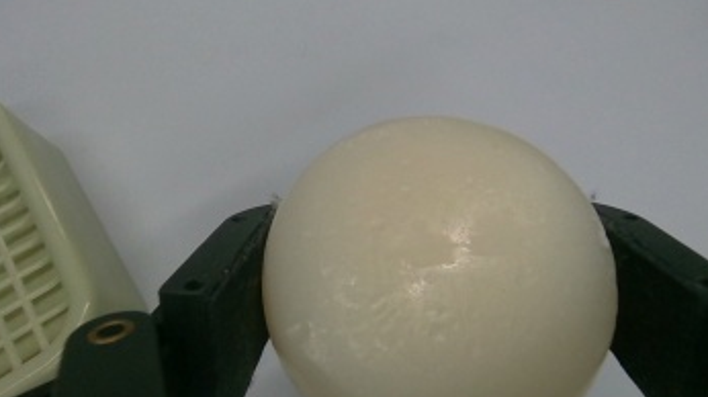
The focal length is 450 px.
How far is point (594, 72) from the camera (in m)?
0.219
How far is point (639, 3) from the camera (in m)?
0.243
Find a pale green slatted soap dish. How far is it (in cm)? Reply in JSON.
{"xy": [37, 273], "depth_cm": 15.1}
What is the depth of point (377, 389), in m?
0.065
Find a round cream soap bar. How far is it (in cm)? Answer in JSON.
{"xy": [440, 293], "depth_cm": 6.9}
